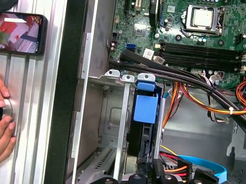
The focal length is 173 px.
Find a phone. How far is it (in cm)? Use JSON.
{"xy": [21, 28], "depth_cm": 33.1}
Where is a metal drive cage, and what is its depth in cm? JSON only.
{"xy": [114, 117], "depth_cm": 32.7}
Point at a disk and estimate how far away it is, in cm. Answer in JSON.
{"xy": [145, 108], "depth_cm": 16.9}
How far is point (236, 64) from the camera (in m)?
0.295
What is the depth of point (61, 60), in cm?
15.8
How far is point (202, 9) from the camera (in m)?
0.303
